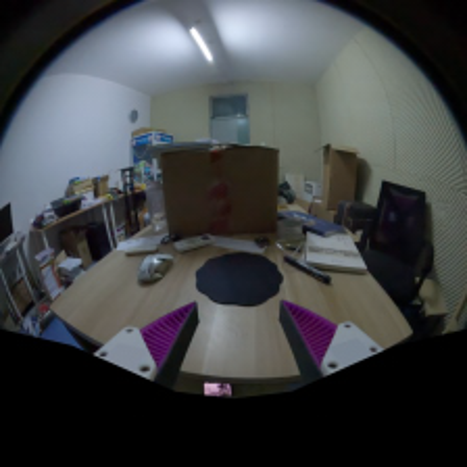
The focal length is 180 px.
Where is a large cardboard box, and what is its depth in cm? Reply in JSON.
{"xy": [232, 188], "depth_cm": 61.8}
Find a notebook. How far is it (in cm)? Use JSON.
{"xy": [338, 251], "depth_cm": 47.1}
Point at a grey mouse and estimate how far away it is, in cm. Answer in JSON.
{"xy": [153, 267], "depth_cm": 39.5}
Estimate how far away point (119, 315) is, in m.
0.273
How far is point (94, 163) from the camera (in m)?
2.134
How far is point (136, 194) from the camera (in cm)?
271.2
